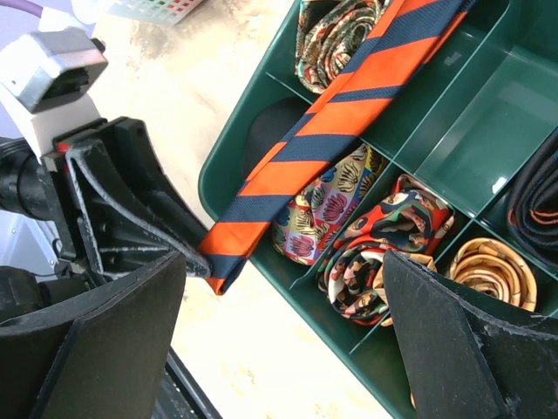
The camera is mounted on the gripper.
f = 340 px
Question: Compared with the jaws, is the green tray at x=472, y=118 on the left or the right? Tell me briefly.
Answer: Hmm, right.

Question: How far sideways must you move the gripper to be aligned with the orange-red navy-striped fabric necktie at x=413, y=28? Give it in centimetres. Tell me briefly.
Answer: Just about 7.2 cm to the right.

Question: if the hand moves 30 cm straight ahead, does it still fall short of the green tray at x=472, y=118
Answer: no

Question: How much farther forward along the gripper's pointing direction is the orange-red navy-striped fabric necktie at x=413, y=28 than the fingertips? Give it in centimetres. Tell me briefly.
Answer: Roughly 11.8 cm ahead of the tips.

